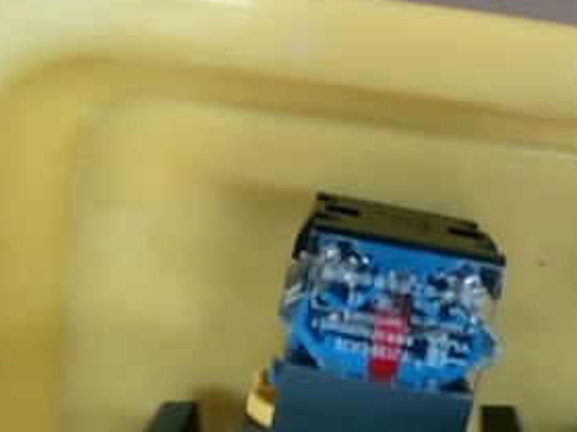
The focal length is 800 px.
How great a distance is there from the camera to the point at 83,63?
0.132 metres

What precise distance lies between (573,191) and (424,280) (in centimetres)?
4.5

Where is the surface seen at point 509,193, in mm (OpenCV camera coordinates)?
(45, -5, 157)

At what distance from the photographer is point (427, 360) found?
0.436 feet

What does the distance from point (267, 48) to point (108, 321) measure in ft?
0.234

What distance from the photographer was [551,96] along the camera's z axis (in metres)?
0.129

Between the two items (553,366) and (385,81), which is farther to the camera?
(553,366)

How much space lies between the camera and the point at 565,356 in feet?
0.544

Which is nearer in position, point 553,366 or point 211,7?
point 211,7

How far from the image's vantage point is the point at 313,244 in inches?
5.38

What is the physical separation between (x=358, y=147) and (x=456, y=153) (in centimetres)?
1.9

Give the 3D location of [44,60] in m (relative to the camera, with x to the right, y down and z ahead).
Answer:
(-0.038, -0.025, 0.130)

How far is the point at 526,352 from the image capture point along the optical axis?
16.6 cm

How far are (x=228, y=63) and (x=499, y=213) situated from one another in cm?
6.4

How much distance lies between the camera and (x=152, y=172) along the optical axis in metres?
0.161

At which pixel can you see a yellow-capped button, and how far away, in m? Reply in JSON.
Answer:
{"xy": [387, 340], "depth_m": 0.133}

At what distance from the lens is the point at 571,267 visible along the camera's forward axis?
16.1 centimetres

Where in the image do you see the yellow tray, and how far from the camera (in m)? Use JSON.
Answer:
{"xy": [350, 50], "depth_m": 0.128}

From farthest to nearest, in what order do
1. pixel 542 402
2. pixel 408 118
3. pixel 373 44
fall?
pixel 542 402 > pixel 408 118 > pixel 373 44
